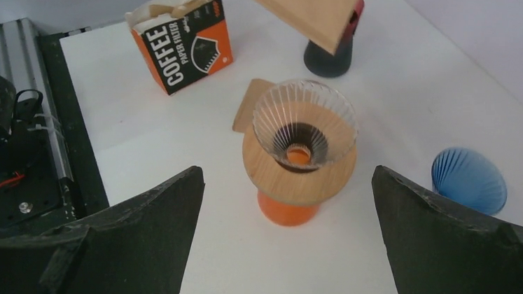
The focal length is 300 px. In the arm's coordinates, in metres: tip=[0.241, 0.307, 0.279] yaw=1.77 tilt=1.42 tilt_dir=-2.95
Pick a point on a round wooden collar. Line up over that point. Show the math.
Round wooden collar: pixel (307, 188)
Going straight down, the gripper lands at: (277, 259)
Gap right in the image ≈ 0.025 m
Gap up in the image ≈ 0.045 m
Image right, in the arm's axes = (cos(yaw), sin(yaw)) = (cos(1.77), sin(1.77)) = (-0.198, 0.980)
Image up, in the arm's axes = (-sin(yaw), cos(yaw)) = (-0.980, -0.198)
Move = gap right × image right + gap up × image up = 0.025 × (-0.198, 0.980) + 0.045 × (-0.980, -0.198) = (-0.049, 0.016) m
Goal = tip + move = (0.241, 0.307) + (-0.049, 0.016) = (0.192, 0.323) m
Distance to move = √((-0.049)² + 0.016²) = 0.052 m
Lined up already (within 0.02 m)? 0.052 ≥ 0.02, so no
